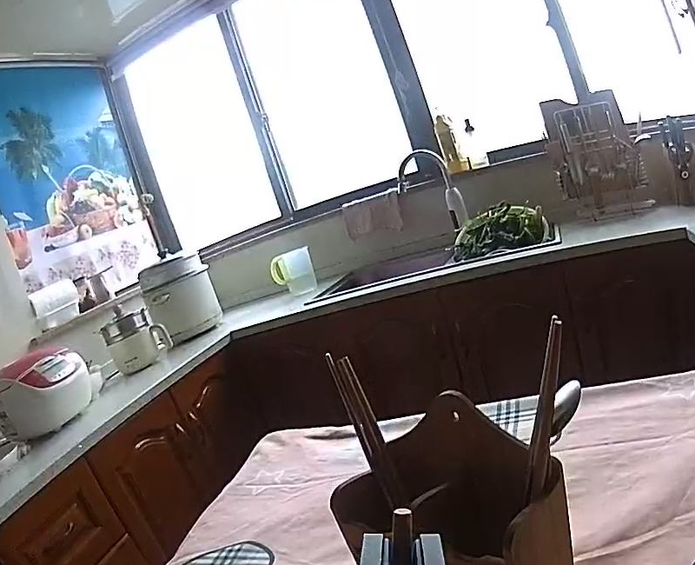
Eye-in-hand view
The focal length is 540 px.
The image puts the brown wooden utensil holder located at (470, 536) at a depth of 1.0 ft.
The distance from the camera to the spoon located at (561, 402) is 0.9 ft.
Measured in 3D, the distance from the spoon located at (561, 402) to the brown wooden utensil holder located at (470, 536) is 0.4 ft.
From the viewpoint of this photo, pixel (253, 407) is 5.8 ft away.
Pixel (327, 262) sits 7.2 ft from the camera.
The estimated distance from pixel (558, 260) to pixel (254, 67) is 5.5 ft.
